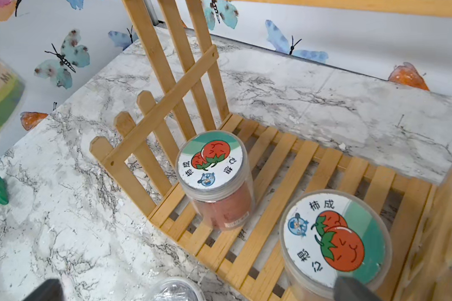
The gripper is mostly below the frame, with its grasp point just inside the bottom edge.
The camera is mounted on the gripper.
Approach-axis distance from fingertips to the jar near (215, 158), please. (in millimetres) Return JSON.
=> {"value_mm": 213}
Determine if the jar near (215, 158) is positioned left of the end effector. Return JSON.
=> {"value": false}
